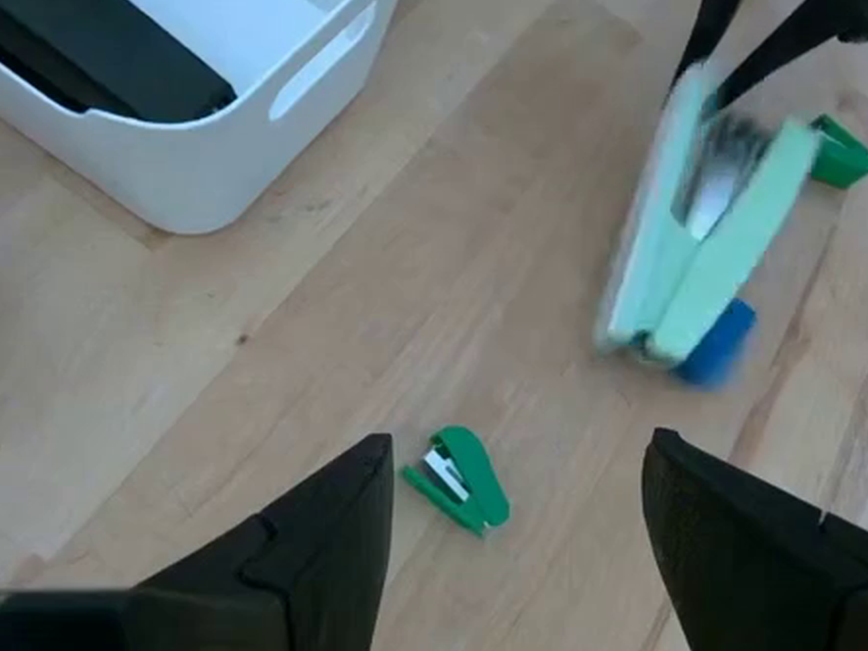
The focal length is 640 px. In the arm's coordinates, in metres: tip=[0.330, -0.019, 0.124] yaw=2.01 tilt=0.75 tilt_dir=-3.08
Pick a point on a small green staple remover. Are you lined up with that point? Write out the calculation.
Small green staple remover: at (461, 479)
Spot straight below the gripper: (369, 512)
Offset right in the image ≈ 0.030 m
Offset up in the image ≈ 0.011 m
Image right, in the arm's axes = (cos(yaw), sin(yaw)) = (cos(2.01), sin(2.01)) = (-0.425, 0.905)
Image up, in the arm's axes = (-sin(yaw), cos(yaw)) = (-0.905, -0.425)
Move = offset right × image right + offset up × image up = 0.030 × (-0.425, 0.905) + 0.011 × (-0.905, -0.425) = (-0.023, 0.022) m
Target = tip + move = (0.330, -0.019) + (-0.023, 0.022) = (0.307, 0.003) m
Distance to move = √((-0.023)² + 0.022²) = 0.032 m
Lined up (within 0.02 m)? 0.032 ≥ 0.02, so no
